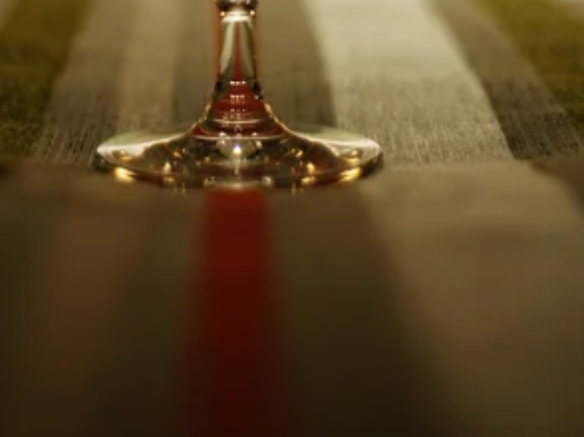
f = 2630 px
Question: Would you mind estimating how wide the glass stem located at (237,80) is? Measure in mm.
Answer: 10 mm

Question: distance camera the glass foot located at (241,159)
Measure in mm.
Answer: 619 mm

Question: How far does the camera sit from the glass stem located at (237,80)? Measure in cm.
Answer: 65.1 cm

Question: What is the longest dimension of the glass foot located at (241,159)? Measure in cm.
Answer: 6.6 cm

